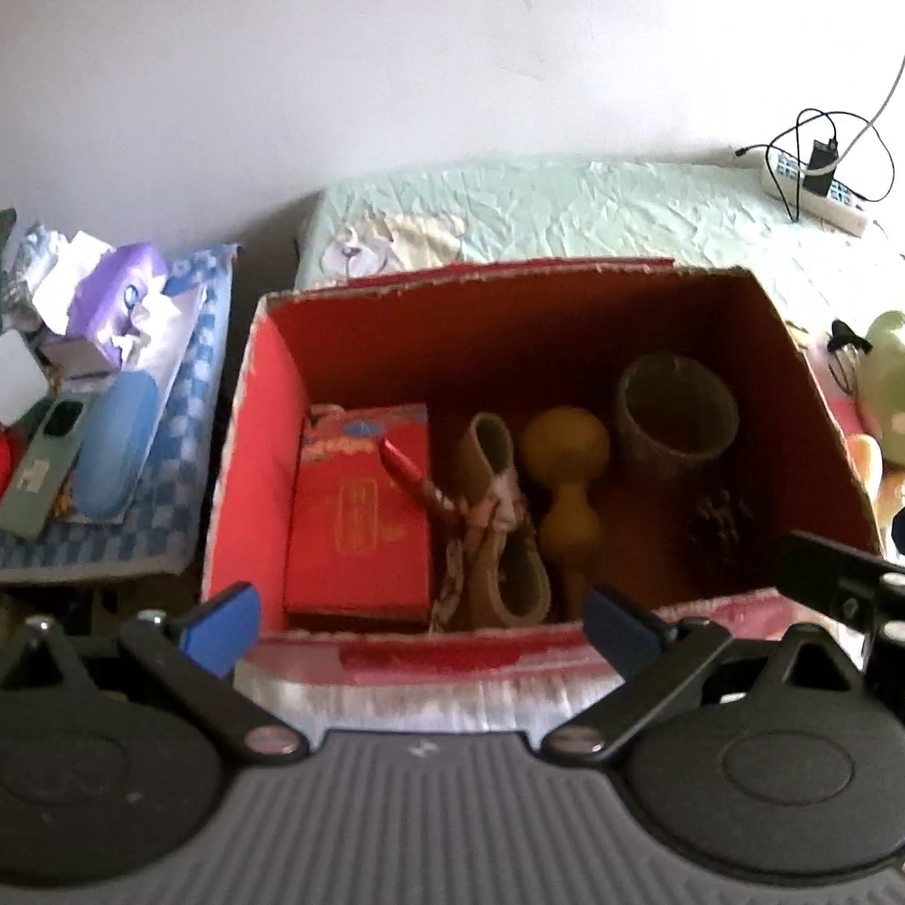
Estimate, in the real 3D scene, the distance from the red cardboard box at (358, 551) to the power strip at (784, 168). I need it in centimeters.
70.2

For a 10cm opening, is the red cardboard box at (358, 551) narrow enough? Yes or no?
Yes.

Checking: how far is the power strip from my camera right now in centimeters?
47.4

